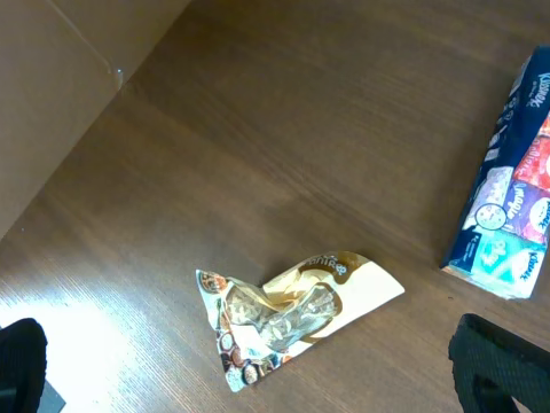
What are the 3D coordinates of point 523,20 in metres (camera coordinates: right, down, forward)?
(0.319, -0.239, 0.482)

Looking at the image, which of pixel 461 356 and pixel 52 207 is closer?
pixel 461 356

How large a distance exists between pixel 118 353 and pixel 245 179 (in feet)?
0.896

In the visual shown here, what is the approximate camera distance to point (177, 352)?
1.462ft

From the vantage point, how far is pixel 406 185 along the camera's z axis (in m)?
0.450

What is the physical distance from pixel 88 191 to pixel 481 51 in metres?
0.570

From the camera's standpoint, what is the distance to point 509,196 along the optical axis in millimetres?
366

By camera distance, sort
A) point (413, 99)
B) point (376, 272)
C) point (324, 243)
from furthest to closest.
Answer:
point (413, 99)
point (324, 243)
point (376, 272)

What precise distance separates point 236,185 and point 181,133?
12.1 centimetres

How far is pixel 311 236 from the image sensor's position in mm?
454

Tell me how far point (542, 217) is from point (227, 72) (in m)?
0.431

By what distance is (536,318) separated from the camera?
15.13 inches

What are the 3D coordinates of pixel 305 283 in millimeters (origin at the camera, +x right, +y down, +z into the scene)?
(32, 82, 394)

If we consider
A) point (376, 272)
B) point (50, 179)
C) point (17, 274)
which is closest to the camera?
point (376, 272)

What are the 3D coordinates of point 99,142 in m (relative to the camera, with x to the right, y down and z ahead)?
(-0.268, -0.097, 0.559)

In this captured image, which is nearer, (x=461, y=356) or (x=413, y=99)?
(x=461, y=356)

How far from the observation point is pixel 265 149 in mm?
500

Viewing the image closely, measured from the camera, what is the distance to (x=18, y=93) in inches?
17.91

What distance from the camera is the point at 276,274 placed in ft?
1.473

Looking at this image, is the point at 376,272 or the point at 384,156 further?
the point at 384,156

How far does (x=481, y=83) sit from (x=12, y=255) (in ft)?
2.254

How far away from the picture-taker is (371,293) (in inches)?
15.41

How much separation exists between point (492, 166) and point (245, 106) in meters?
0.316
